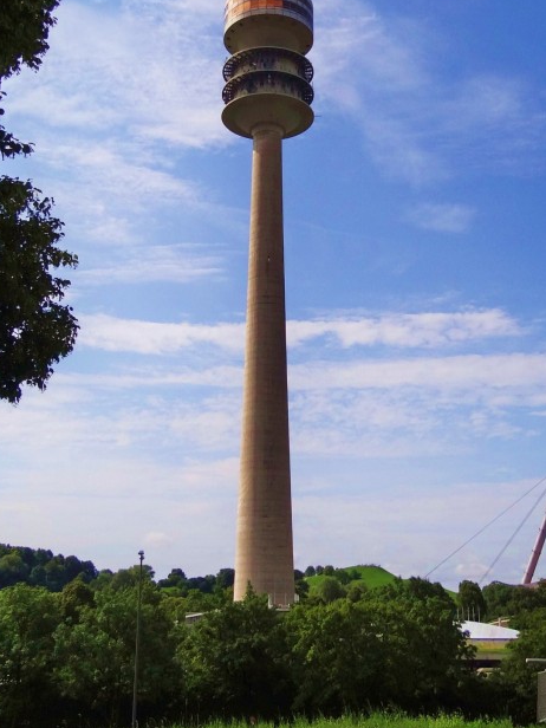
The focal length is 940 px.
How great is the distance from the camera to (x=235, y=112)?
7375cm

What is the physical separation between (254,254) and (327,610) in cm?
2961

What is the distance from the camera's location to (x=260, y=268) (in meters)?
67.5

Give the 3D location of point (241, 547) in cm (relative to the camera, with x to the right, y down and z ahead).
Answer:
(-215, 1247, 6568)

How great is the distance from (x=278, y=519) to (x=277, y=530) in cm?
71

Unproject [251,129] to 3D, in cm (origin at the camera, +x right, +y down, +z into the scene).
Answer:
(-175, -1871, 7405)

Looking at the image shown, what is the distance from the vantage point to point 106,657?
47.3 metres

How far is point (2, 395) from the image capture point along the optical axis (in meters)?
10.2

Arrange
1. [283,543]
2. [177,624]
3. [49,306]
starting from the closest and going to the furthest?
1. [49,306]
2. [177,624]
3. [283,543]

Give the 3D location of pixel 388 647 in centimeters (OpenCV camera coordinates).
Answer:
(532, 1301, 4483)

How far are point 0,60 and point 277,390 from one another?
188ft

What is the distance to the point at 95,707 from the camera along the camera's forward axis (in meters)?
48.0

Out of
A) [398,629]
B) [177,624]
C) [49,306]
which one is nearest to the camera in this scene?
[49,306]

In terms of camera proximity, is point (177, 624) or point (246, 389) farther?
point (246, 389)

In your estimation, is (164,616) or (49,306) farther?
(164,616)

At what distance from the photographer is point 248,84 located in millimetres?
72480

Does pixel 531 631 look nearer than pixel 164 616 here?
No

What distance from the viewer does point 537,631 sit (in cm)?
6563

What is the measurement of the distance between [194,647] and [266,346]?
23.4 metres

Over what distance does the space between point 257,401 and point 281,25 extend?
1224 inches

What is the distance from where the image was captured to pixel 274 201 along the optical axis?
69078mm

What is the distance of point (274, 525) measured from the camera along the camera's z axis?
6491cm

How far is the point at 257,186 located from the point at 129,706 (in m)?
37.7
